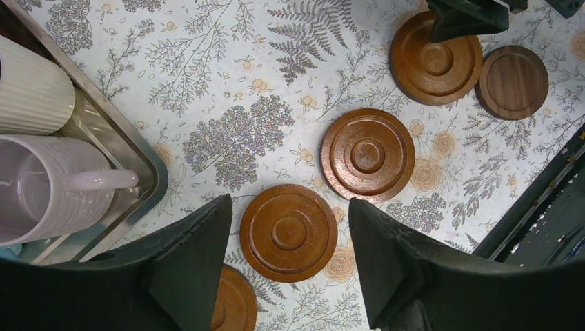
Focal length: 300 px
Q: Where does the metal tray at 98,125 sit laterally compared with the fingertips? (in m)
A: Left: 0.215 m.
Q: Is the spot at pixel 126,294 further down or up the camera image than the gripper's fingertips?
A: Down.
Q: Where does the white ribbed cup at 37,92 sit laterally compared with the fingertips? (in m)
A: Left: 0.232 m.
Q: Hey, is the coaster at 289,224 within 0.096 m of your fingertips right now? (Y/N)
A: N.
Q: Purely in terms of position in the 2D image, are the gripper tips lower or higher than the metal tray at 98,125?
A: Lower.
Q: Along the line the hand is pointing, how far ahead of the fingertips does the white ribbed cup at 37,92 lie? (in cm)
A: Around 14.3 cm.
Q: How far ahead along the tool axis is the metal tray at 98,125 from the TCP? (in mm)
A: Around 164 mm.
